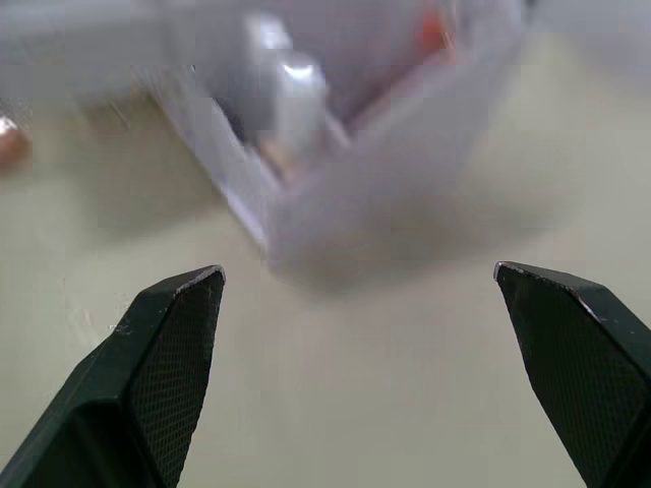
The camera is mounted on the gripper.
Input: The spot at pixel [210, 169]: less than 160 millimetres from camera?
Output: no
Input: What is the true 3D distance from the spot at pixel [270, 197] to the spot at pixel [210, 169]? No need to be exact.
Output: 90 millimetres
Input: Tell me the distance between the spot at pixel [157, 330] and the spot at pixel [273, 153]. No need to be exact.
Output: 177 millimetres
